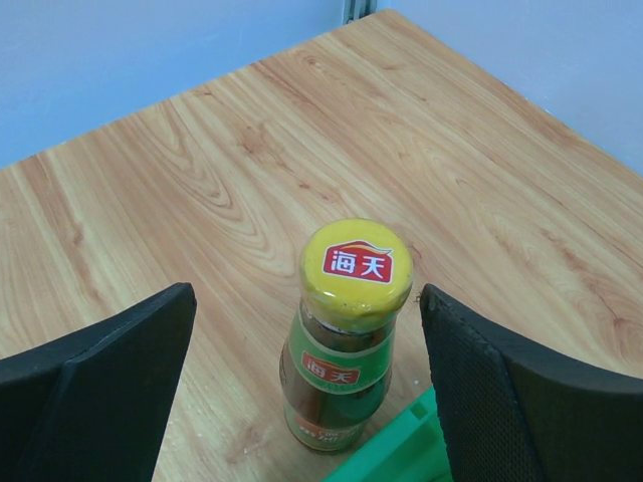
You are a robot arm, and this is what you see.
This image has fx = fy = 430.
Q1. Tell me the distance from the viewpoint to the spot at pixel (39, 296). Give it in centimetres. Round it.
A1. 32

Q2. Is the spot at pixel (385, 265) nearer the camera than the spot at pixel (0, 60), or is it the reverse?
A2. spot at pixel (385, 265)

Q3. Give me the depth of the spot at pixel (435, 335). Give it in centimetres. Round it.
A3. 13

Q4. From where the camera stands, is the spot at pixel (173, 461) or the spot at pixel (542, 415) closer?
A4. spot at pixel (542, 415)

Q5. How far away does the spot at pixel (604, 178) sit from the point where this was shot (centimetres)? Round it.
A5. 40

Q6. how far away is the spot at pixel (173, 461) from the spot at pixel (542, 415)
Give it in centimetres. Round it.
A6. 26

